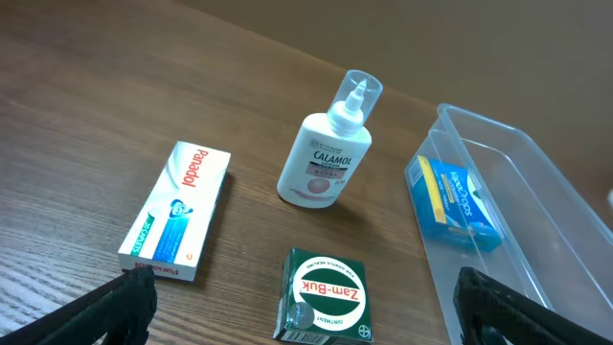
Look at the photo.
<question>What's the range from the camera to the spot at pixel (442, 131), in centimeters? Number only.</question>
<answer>33.7</answer>
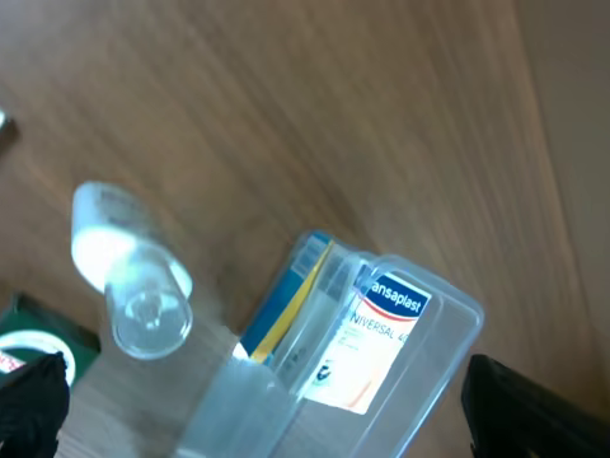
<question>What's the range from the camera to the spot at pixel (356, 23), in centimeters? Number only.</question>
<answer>30.5</answer>
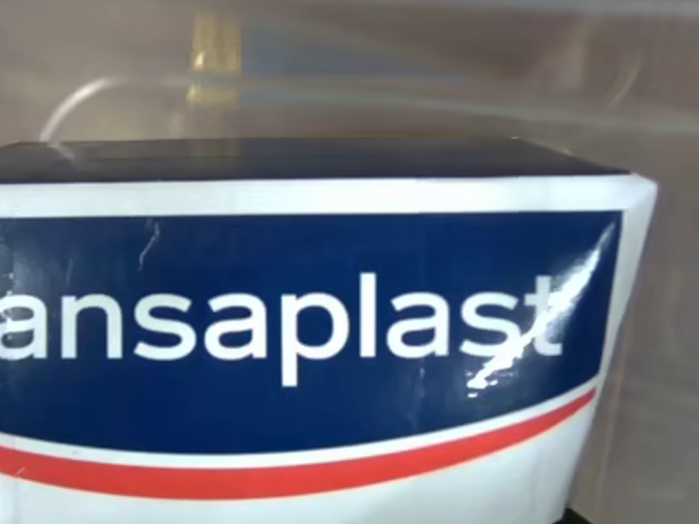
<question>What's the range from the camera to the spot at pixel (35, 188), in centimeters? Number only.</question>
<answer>5.2</answer>
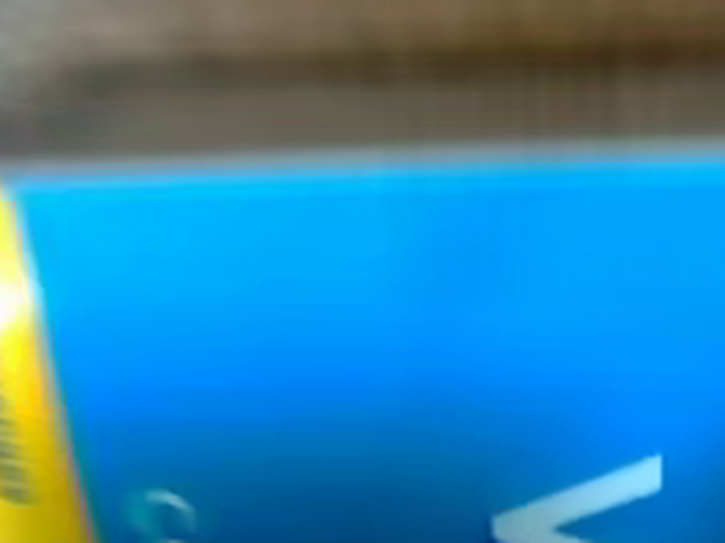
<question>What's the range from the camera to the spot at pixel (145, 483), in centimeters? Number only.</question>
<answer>6.9</answer>
